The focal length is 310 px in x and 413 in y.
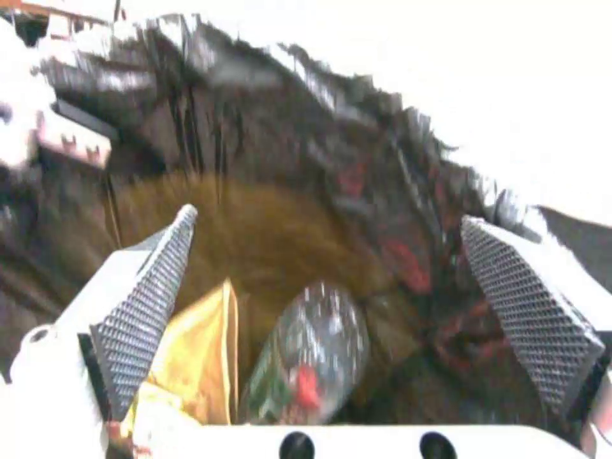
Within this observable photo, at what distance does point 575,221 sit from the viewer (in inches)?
12.29

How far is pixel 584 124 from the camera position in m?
0.265

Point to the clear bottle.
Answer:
[306,363]

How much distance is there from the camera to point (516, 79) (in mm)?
285

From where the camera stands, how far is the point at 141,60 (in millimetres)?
139

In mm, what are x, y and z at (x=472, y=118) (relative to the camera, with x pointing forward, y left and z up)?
(312, -167, 87)

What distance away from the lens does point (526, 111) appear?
0.938 ft

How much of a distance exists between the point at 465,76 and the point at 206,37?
27.2 cm

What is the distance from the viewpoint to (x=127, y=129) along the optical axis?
155mm

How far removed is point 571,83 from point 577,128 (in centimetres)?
3.0

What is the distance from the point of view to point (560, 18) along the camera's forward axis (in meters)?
0.261

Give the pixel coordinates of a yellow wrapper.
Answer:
(197, 357)

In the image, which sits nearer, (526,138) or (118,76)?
(118,76)

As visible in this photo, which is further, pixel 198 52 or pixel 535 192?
pixel 535 192

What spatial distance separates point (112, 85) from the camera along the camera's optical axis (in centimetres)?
14.1

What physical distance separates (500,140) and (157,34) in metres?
0.307

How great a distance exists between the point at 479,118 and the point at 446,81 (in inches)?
1.72

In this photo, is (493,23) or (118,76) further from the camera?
(493,23)

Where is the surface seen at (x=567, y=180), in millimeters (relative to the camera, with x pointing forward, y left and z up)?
(291, -247, 38)
